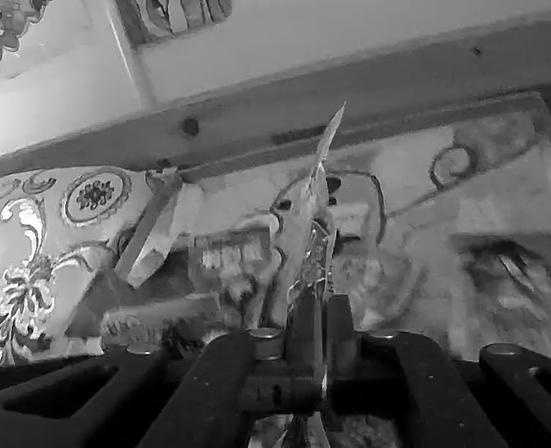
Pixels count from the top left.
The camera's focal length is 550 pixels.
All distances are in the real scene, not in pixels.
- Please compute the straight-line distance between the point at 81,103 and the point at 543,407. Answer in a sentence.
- I'd say 27.3 inches.
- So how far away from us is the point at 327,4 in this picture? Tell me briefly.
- Close to 19.8 inches.
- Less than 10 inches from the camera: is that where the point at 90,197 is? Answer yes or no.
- No.
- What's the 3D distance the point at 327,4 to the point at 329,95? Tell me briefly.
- Straight line: 4.0 inches.
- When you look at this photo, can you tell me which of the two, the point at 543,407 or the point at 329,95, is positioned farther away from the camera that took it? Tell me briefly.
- The point at 329,95, by depth.
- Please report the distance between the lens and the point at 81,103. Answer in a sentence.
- Its depth is about 26.5 inches.
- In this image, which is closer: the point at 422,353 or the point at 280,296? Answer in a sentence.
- The nearer one is the point at 422,353.
